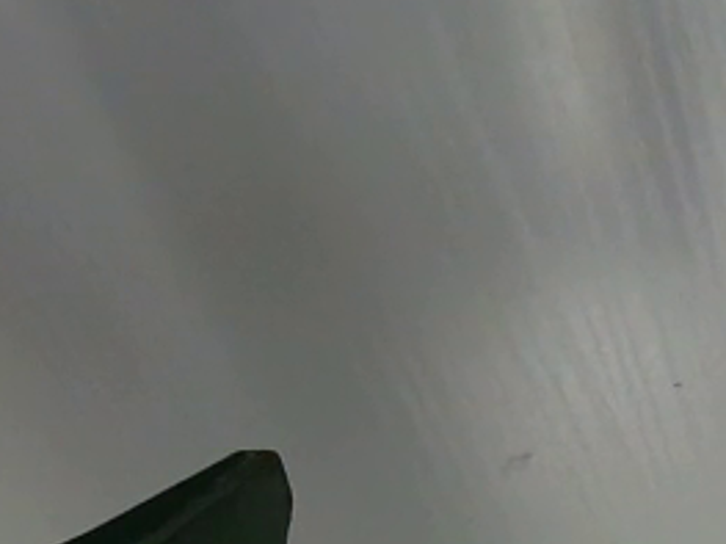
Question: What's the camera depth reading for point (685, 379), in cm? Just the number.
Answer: 21.7

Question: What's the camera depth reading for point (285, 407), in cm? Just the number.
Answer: 22.2

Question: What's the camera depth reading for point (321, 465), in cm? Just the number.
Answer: 22.5

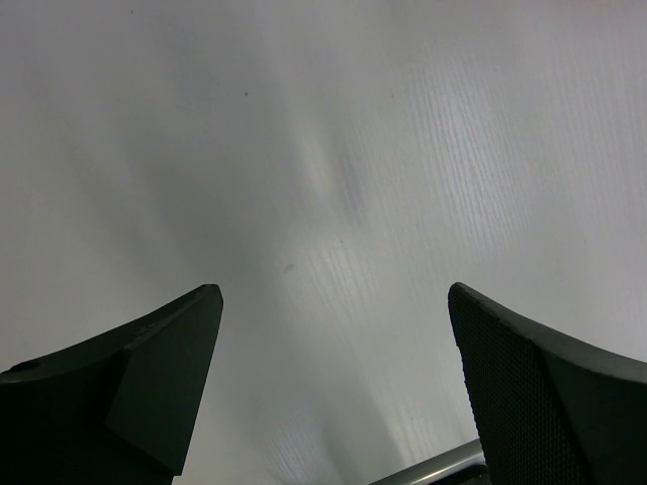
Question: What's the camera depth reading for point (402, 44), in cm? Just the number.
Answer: 22.8

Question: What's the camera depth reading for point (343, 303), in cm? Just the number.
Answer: 26.4

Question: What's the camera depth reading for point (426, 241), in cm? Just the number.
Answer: 26.1

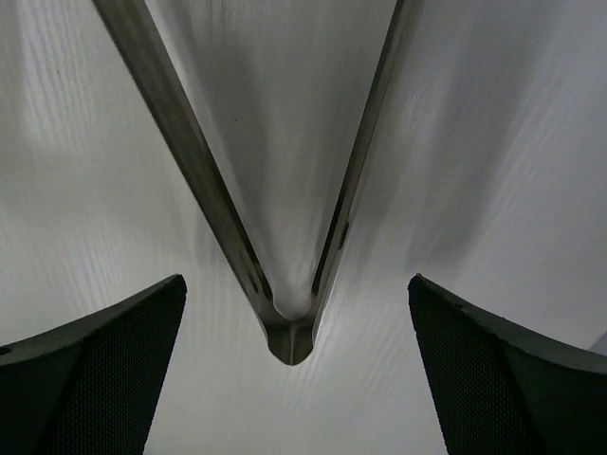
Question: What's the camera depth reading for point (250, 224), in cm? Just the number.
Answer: 14.6

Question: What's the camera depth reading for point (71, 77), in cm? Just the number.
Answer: 11.7

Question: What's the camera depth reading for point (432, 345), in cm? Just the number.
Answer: 12.3

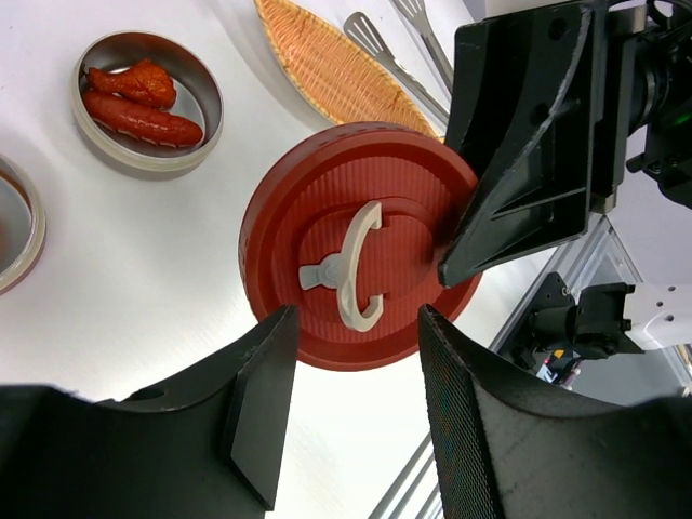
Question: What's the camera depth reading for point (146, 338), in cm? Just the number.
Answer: 35.5

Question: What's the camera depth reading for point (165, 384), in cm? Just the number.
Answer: 8.0

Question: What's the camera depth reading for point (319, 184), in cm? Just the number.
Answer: 16.9

